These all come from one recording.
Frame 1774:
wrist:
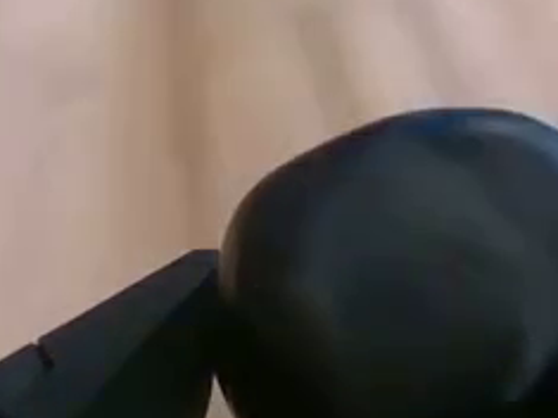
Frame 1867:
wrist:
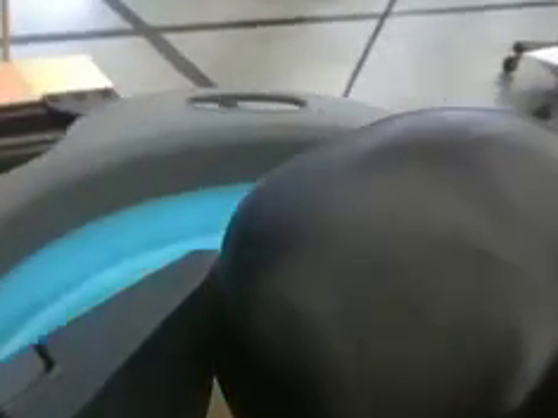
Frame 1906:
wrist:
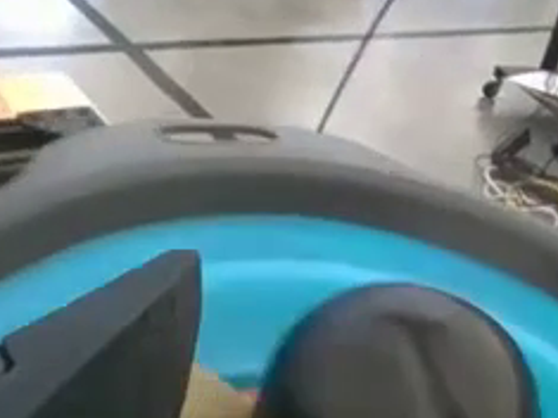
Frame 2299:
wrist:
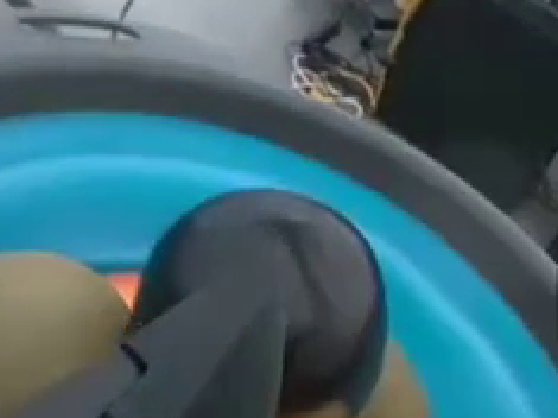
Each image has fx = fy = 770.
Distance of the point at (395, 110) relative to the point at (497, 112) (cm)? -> Approximately 36.6 cm.
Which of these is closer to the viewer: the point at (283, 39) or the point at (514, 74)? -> The point at (514, 74), I think.
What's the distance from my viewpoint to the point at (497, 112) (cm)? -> I'd say 228.7 cm.
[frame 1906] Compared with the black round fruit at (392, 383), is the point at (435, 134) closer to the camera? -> No.
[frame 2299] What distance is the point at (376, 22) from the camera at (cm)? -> Approximately 298.0 cm.
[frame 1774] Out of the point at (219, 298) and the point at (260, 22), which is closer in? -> The nearer one is the point at (219, 298).
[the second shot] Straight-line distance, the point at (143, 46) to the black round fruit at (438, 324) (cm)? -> Somewhere around 285.6 cm.
